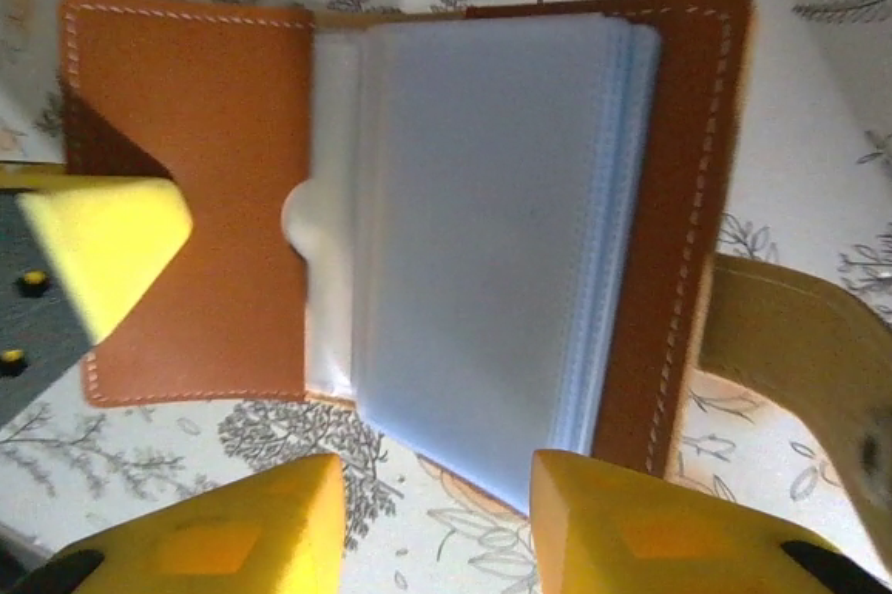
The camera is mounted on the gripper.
<question>For alignment with the open card holder located at (196, 190), would you move the gripper left or right?</question>
<answer>left</answer>
<question>To aim at the open card holder located at (196, 190), must I shift up or down in what my camera sees?</question>
<answer>up</answer>
<question>Distance the end effector must still advance to come level with the open card holder located at (196, 190), in mm?</question>
<answer>73</answer>
